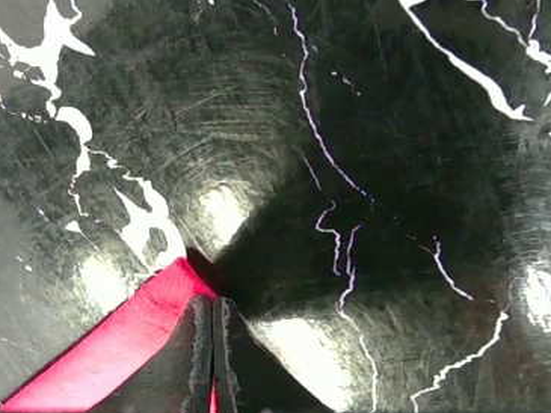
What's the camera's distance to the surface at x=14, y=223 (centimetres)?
approx. 15.6 centimetres
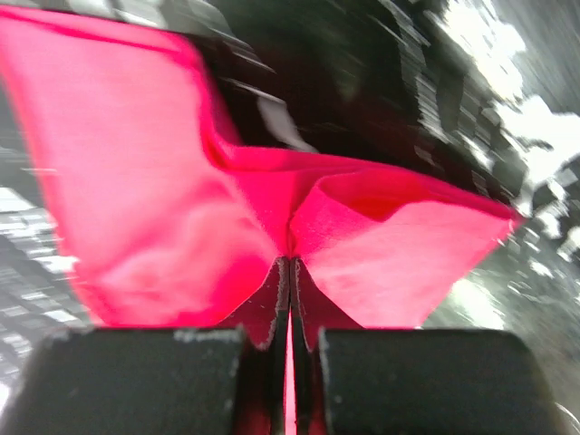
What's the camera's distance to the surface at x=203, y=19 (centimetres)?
approx. 15.9 centimetres
